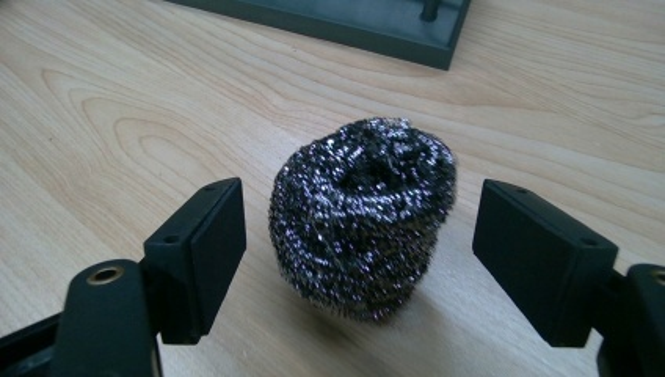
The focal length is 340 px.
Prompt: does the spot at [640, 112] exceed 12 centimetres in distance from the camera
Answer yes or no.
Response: yes

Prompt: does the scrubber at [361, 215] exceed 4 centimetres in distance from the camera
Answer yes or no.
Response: yes

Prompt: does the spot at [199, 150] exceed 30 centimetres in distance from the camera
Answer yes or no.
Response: no

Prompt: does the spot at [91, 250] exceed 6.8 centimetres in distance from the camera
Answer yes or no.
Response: yes

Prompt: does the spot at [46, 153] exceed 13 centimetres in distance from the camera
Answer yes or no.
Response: yes

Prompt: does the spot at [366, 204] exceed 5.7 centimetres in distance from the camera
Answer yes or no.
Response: yes

